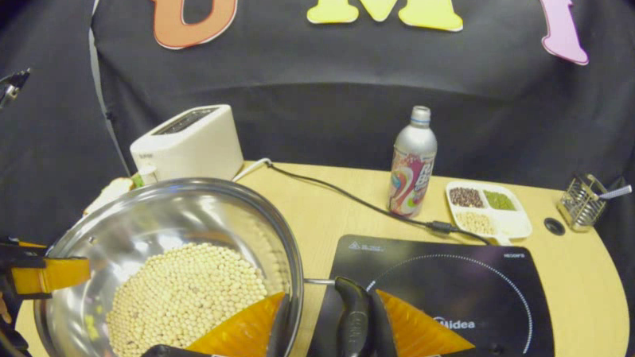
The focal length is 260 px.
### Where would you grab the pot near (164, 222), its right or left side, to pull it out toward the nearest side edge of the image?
Left.

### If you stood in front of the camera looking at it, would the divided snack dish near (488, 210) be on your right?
No.

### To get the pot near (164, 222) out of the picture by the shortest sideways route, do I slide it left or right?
Left.

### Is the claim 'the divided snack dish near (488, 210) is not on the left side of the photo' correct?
Yes.

